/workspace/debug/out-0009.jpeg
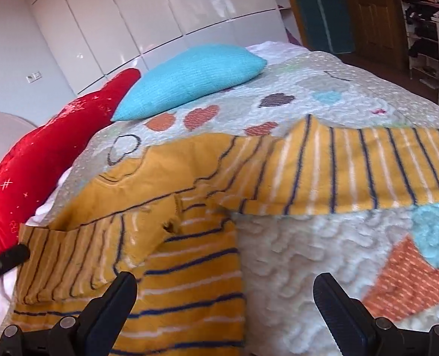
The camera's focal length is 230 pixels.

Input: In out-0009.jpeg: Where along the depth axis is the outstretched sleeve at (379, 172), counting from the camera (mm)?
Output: The outstretched sleeve at (379, 172) is at a depth of 205 mm.
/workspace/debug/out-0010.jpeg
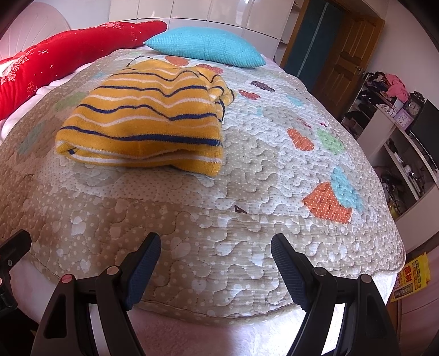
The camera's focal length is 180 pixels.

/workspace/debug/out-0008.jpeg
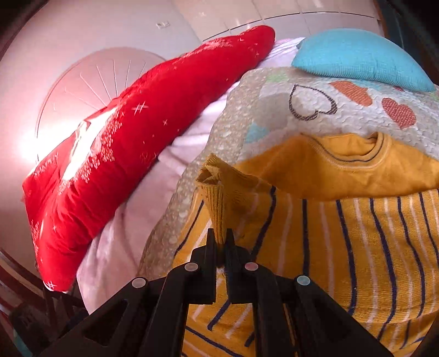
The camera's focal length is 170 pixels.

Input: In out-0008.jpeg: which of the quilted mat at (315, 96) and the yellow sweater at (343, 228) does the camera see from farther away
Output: Between the quilted mat at (315, 96) and the yellow sweater at (343, 228), the object deeper in the scene is the quilted mat.
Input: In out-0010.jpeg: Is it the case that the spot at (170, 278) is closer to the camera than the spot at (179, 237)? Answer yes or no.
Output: Yes
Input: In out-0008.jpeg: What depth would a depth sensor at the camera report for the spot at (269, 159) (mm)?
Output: Seen from the camera, the spot at (269, 159) lies at a depth of 222 mm.
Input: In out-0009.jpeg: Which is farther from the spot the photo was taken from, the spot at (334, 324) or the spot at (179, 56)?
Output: Between the spot at (179, 56) and the spot at (334, 324), the one that lies farther from the camera is the spot at (179, 56).
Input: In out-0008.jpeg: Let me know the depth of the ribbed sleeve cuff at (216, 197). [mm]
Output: The estimated depth of the ribbed sleeve cuff at (216, 197) from the camera is 116 mm.
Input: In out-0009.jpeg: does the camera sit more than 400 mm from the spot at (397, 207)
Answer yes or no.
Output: No
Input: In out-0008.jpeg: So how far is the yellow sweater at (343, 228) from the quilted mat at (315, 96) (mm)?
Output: The Euclidean distance from the yellow sweater at (343, 228) to the quilted mat at (315, 96) measures 287 mm.
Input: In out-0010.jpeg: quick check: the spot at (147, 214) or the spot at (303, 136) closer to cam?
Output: Comparing how far the spot at (147, 214) and the spot at (303, 136) are from the camera, the nearer is the spot at (147, 214).
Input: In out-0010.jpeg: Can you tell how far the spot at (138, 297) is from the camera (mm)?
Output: The estimated depth of the spot at (138, 297) from the camera is 62 mm.
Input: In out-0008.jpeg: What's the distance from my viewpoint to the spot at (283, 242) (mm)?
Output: The distance from the camera to the spot at (283, 242) is 149 mm.
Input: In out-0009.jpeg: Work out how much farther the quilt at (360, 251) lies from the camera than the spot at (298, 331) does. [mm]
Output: Along the optical axis, the quilt at (360, 251) is offset behind the spot at (298, 331) by 27 mm.
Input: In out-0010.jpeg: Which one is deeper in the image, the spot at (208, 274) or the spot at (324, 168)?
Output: Measured from the camera, the farther of the spot at (324, 168) and the spot at (208, 274) is the spot at (324, 168).
